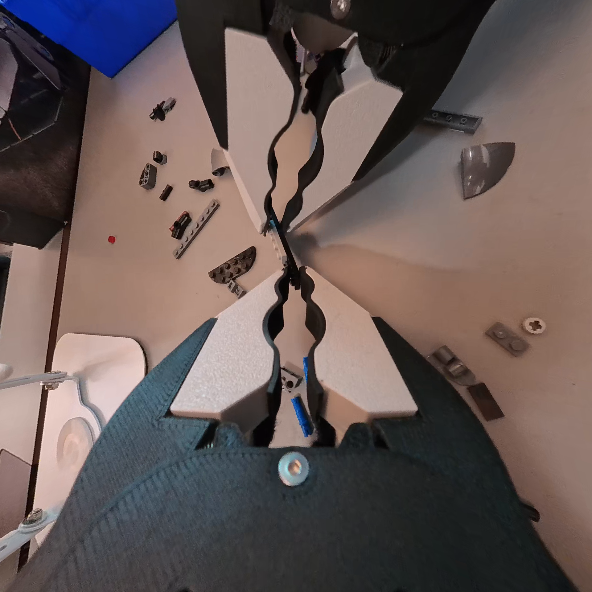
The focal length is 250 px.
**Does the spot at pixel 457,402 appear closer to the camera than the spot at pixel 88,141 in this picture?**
Yes

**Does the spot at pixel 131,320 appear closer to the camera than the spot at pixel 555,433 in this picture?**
No

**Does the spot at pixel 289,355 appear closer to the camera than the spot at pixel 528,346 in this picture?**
No

